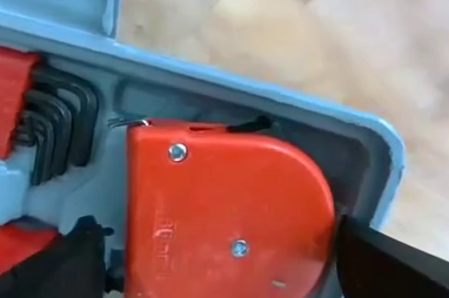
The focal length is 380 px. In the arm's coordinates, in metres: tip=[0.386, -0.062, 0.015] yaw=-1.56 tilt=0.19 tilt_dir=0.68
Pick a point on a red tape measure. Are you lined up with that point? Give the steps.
Red tape measure: at (225, 231)
Spot straight below the gripper: (226, 238)
Gap right in the image ≈ 0.000 m
Gap up in the image ≈ 0.006 m
Image right, in the arm's axes = (cos(yaw), sin(yaw)) = (cos(-1.56), sin(-1.56)) = (0.011, -1.000)
Image up, in the arm's axes = (-sin(yaw), cos(yaw)) = (1.000, 0.011)
Move = gap right × image right + gap up × image up = 0.000 × (0.011, -1.000) + 0.006 × (1.000, 0.011) = (0.006, 0.000) m
Target = tip + move = (0.386, -0.062) + (0.006, 0.000) = (0.392, -0.062) m
Distance to move = √(0.006² + 0.000²) = 0.006 m
Lined up (within 0.02 m)? 0.006 < 0.02, so yes
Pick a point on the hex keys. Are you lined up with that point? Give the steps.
Hex keys: at (38, 109)
Spot straight below the gripper: (226, 238)
Gap right in the image ≈ -0.054 m
Gap up in the image ≈ 0.036 m
Image right, in the arm's axes = (cos(yaw), sin(yaw)) = (cos(-1.56), sin(-1.56)) = (0.011, -1.000)
Image up, in the arm's axes = (-sin(yaw), cos(yaw)) = (1.000, 0.011)
Move = gap right × image right + gap up × image up = -0.054 × (0.011, -1.000) + 0.036 × (1.000, 0.011) = (0.035, 0.054) m
Target = tip + move = (0.386, -0.062) + (0.035, 0.054) = (0.421, -0.008) m
Distance to move = √(0.035² + 0.054²) = 0.064 m
Lined up (within 0.02 m)? 0.064 ≥ 0.02, so no
